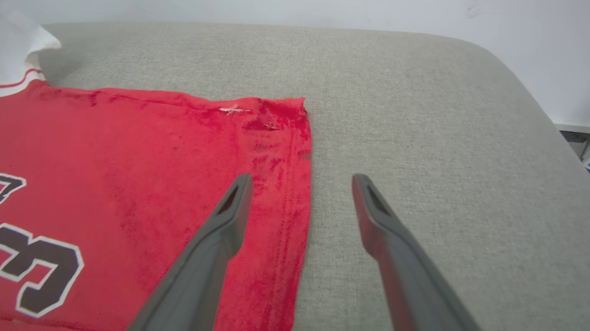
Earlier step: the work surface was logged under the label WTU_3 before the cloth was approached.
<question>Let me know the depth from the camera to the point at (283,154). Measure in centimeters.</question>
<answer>Roughly 19.6 centimeters</answer>
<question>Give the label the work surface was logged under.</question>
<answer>The work surface was logged under the label WTU_3.</answer>
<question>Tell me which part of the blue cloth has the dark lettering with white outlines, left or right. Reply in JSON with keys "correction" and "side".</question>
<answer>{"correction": "the cloth is red, not blue", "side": "left"}</answer>
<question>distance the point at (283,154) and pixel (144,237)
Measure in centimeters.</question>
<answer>Roughly 11.1 centimeters</answer>
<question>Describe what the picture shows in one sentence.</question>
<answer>Two dark gripper fingers point toward a red jersey-like cloth with dark, white-outlined markings, lying on a grey surface with a pale wall behind it.</answer>
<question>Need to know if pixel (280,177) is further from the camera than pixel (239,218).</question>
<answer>Yes</answer>
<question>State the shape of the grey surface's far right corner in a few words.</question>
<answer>Rounded</answer>
